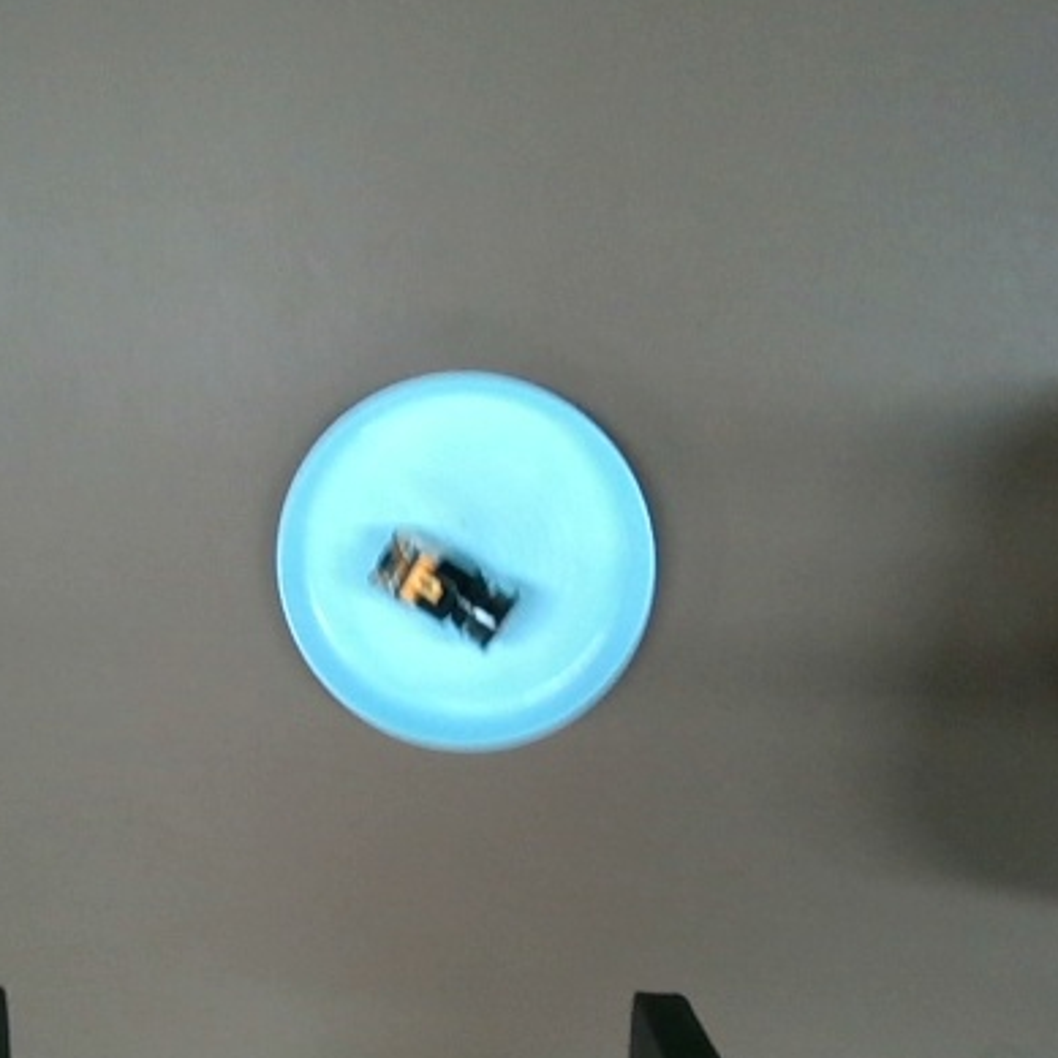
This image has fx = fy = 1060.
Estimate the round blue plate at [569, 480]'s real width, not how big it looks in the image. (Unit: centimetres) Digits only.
18.7
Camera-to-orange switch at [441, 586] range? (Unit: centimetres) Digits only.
50.0
